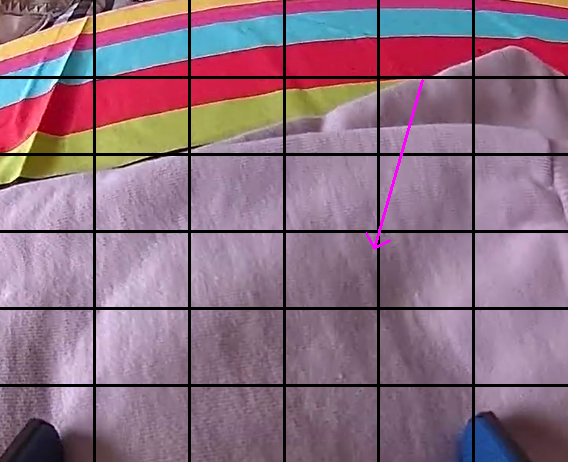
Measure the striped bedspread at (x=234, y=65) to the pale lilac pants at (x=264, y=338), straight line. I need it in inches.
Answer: The distance is about 8.5 in.
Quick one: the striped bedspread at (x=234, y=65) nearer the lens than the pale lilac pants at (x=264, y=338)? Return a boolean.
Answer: false
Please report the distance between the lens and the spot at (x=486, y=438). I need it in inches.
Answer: 3.5 in, roughly.
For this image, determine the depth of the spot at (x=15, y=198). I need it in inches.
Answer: It's about 5.7 in away.
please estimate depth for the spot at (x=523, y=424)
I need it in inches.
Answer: Estimated at 3.9 in.
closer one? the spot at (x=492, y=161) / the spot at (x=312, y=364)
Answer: The spot at (x=312, y=364) is the nearer one.
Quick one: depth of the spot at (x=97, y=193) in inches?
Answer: Around 5.6 in.
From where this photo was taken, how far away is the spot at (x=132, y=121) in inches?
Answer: 9.6 in or so.
